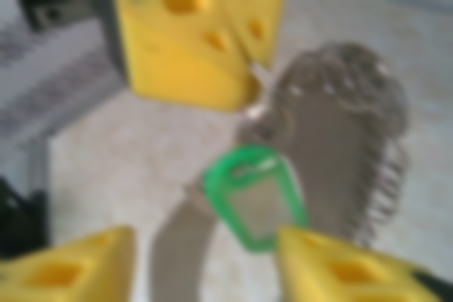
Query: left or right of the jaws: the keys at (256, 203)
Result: right
